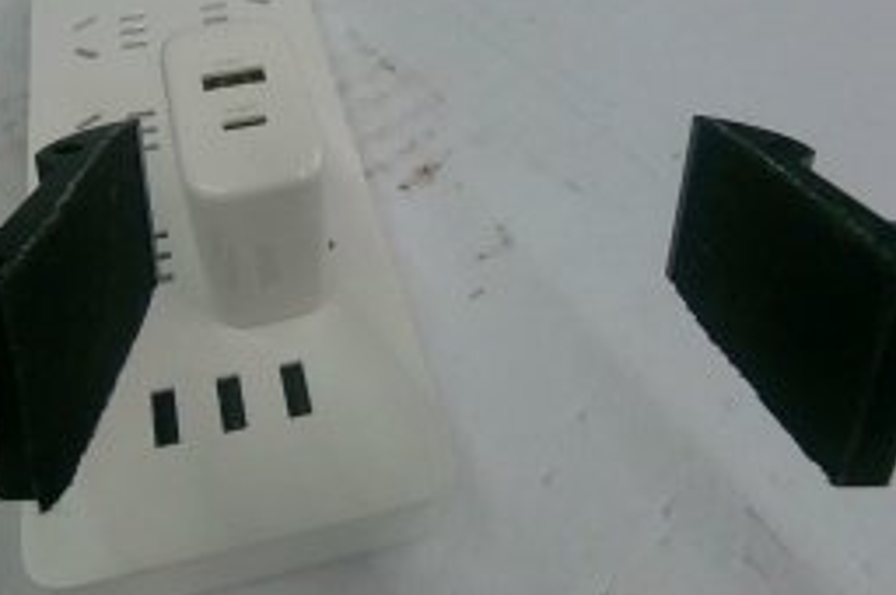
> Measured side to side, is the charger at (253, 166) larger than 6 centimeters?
no
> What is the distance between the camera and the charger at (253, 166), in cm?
approximately 14.0 centimeters
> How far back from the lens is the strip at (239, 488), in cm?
approximately 15.1 centimeters
